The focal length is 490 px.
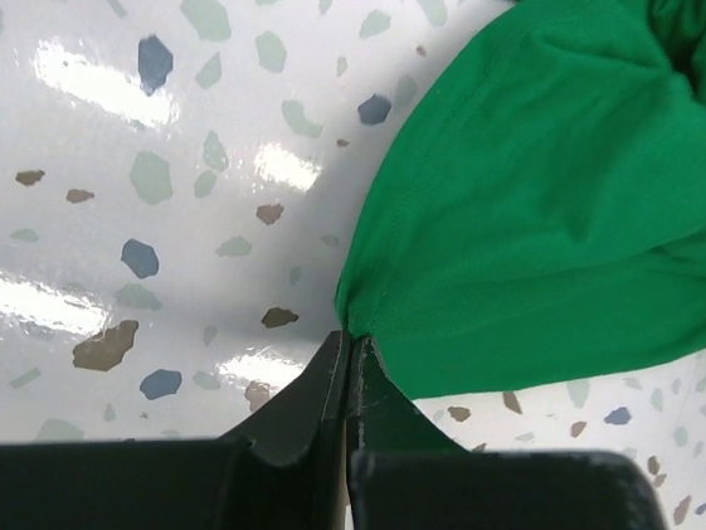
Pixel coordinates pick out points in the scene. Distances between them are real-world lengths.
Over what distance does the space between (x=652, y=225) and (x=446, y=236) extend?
0.09m

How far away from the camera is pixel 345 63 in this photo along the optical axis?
208mm

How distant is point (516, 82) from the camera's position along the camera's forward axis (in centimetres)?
20.3

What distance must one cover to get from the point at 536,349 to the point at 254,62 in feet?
0.61

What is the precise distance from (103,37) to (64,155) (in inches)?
1.79

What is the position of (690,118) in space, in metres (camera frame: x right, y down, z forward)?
(0.138, -0.060, 0.192)

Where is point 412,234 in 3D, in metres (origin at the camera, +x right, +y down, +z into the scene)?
(0.024, -0.012, 0.198)

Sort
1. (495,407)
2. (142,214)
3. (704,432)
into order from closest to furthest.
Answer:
(142,214), (495,407), (704,432)

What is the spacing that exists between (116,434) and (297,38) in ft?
0.58

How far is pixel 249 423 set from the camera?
0.08m

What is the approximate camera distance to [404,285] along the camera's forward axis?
0.637ft

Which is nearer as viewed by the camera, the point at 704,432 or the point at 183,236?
the point at 183,236

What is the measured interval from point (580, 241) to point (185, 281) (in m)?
0.16

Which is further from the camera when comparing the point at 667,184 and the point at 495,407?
the point at 495,407

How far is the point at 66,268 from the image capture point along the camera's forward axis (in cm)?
18.7

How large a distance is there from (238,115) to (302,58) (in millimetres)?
36

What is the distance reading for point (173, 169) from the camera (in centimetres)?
19.4

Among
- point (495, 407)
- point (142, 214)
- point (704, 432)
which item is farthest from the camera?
point (704, 432)

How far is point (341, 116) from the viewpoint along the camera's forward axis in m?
0.21

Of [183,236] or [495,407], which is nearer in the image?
[183,236]

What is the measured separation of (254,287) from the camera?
208 mm

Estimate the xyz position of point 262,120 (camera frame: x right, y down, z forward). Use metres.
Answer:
(-0.037, -0.059, 0.201)

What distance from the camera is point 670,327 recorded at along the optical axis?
0.27 metres
